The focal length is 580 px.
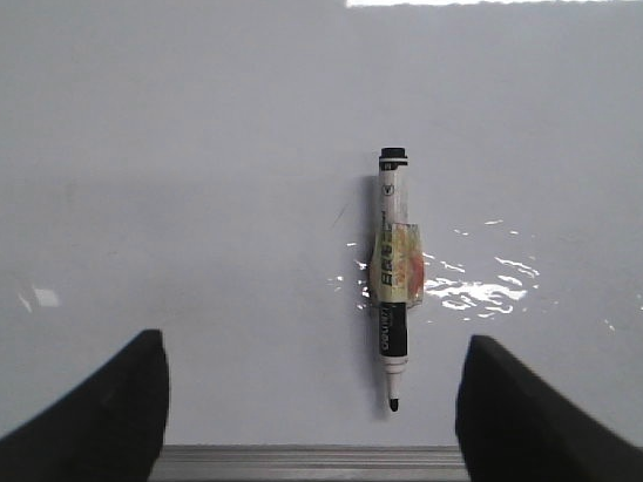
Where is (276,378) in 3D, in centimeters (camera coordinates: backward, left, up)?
(-31.7, 2.4, -7.4)

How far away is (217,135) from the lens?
1.029 ft

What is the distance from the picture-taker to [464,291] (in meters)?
0.322

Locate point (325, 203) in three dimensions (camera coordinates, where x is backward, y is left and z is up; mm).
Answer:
(-317, -2, 21)

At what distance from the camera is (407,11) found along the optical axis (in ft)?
1.039

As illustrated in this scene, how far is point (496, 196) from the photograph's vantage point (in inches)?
12.70

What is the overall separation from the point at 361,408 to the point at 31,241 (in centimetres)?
19.9

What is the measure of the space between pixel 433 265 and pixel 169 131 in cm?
16.2

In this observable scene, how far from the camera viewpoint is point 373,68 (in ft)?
1.039

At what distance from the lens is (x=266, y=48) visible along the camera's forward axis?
1.029ft

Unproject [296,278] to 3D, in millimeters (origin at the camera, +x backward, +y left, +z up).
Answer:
(-317, 14, -20)

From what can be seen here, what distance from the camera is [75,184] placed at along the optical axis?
310mm

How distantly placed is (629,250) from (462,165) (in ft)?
0.351

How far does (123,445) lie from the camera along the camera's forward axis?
0.092 m

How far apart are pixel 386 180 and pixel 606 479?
224mm

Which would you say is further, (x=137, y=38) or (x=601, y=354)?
(x=601, y=354)

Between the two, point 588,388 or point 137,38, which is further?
point 588,388

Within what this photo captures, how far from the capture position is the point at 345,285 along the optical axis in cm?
31.8

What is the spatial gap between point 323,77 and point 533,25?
12.1cm

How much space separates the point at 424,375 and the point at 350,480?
67 millimetres
